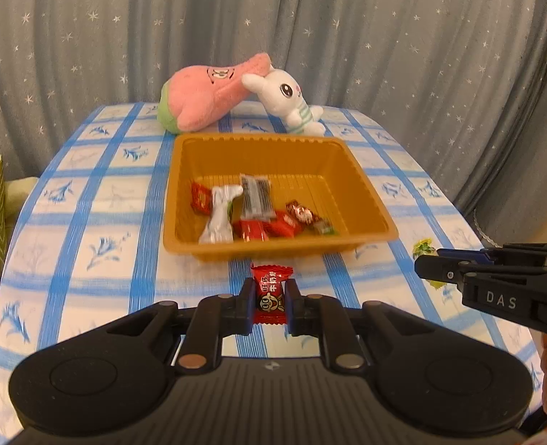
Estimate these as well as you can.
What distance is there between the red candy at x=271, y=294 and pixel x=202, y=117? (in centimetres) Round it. around 38 cm
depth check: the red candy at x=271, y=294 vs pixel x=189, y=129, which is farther pixel x=189, y=129
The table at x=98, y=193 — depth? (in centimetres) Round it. around 35 cm
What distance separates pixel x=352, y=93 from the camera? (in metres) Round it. around 0.77 m
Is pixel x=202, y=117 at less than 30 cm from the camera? no
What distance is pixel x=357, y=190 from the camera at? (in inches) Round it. around 15 in
